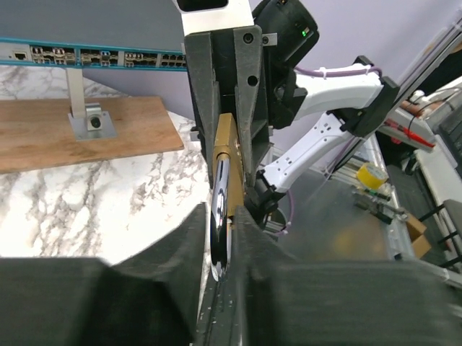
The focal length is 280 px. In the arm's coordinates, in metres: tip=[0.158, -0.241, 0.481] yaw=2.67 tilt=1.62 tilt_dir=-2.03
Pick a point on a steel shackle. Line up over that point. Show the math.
Steel shackle: at (220, 194)
Spot straight below the gripper: (220, 212)
Error right in the picture: about -0.003 m
Error up in the picture: about 0.004 m
Picture right, in the arm's axes = (cos(yaw), sin(yaw)) = (cos(2.67), sin(2.67)) = (-0.891, 0.454)
Picture up, in the arm's axes = (-sin(yaw), cos(yaw)) = (-0.454, -0.891)
Move = error right * picture right + error up * picture up = -0.003 * (-0.891, 0.454) + 0.004 * (-0.454, -0.891) = (0.001, -0.005) m
New position = tip + move = (0.158, -0.241) + (0.001, -0.005) = (0.159, -0.246) m
Length of the move = sqrt(0.001^2 + (-0.005)^2) = 0.005 m
Lined up to begin with (within 0.02 m)? 0.005 < 0.02, so yes
